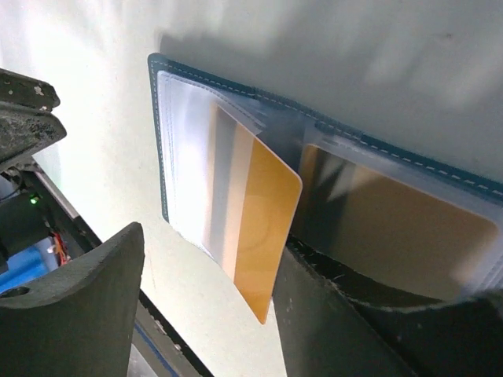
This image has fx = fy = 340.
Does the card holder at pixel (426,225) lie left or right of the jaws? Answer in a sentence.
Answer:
With respect to the fingers, the card holder at pixel (426,225) is located on the right.
